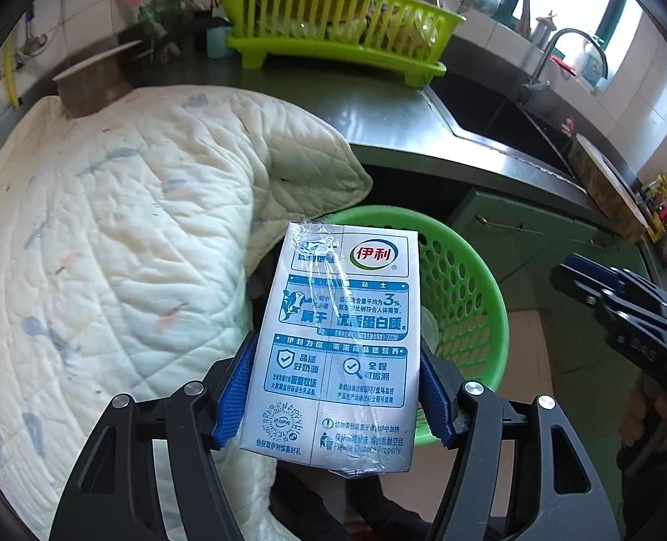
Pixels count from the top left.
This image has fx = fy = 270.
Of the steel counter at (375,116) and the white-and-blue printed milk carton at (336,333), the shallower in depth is the white-and-blue printed milk carton.
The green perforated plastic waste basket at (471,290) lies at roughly 320 mm from the camera.
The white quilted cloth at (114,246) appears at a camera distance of 163 mm.
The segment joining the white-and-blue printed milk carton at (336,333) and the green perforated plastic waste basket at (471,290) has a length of 285 mm.
